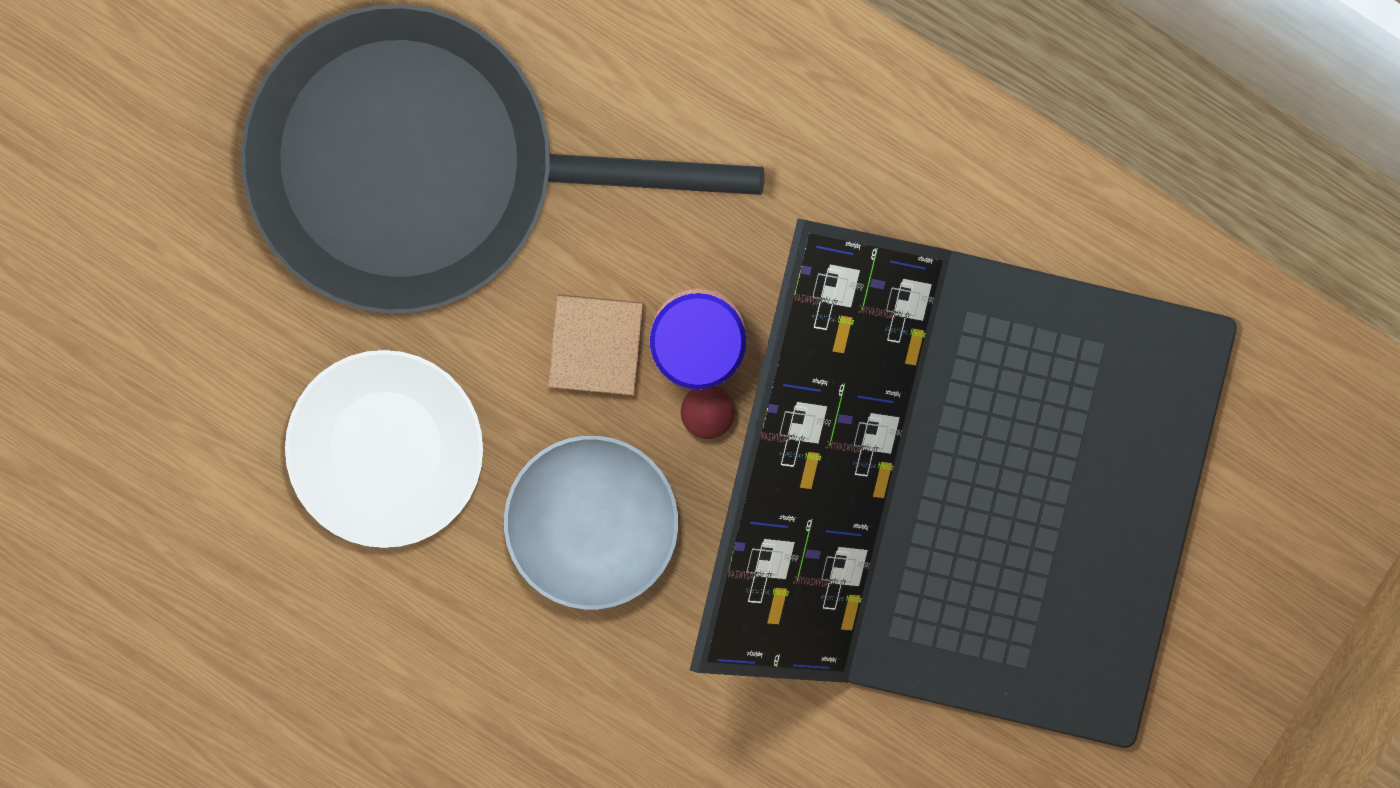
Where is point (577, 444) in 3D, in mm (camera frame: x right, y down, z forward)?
(-96, 40, 3946)

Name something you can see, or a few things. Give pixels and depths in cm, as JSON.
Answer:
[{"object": "laptop", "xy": [964, 484], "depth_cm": 396.1}, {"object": "pan", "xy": [415, 160], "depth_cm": 395.5}]

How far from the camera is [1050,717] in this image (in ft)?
13.030

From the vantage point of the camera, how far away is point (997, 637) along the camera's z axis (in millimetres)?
3968

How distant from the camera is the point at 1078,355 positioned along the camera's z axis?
3.955 metres

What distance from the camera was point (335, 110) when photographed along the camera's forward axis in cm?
395.3

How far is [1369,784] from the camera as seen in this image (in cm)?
356.3

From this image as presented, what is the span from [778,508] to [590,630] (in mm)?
232

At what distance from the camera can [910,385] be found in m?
3.945

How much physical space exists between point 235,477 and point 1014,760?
0.655 metres

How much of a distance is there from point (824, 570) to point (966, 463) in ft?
0.492

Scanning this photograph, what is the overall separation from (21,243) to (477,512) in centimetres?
41.6

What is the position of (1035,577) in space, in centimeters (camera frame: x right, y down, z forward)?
(26.4, 14.4, 396.4)

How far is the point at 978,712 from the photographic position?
397.3 centimetres

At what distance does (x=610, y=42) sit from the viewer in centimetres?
395.3
